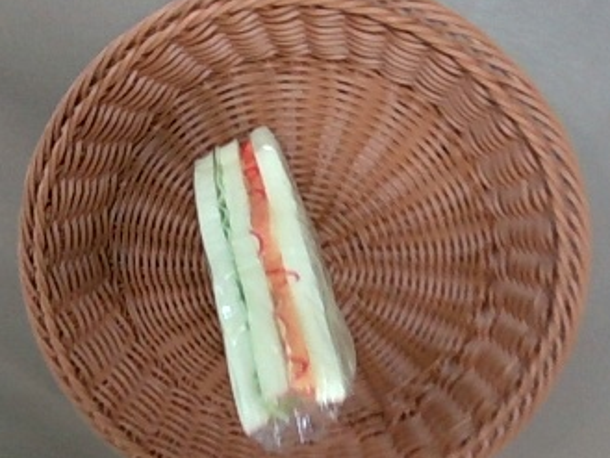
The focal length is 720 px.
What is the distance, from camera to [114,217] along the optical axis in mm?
412

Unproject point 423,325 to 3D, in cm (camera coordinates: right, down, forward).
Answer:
(6.8, 5.6, 41.8)

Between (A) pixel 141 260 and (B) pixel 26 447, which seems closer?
(A) pixel 141 260

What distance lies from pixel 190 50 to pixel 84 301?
0.501 feet

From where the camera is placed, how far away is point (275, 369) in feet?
1.029

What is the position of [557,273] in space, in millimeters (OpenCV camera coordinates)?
(124, 23, 364)

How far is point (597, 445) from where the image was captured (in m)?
0.448

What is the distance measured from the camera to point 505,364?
39.5 cm

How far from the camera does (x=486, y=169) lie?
39.3 centimetres

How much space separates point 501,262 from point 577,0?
13.9 cm

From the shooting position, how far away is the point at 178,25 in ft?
1.117

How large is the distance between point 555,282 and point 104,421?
25.3 centimetres

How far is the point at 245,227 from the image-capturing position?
13.68 inches

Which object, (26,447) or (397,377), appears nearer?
(397,377)

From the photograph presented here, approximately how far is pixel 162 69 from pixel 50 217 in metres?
0.097

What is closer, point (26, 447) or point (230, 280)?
point (230, 280)

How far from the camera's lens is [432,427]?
41.1cm

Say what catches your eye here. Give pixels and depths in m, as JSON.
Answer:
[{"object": "sandwich", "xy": [273, 293], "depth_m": 0.330}, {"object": "basket", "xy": [475, 175], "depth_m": 0.400}]
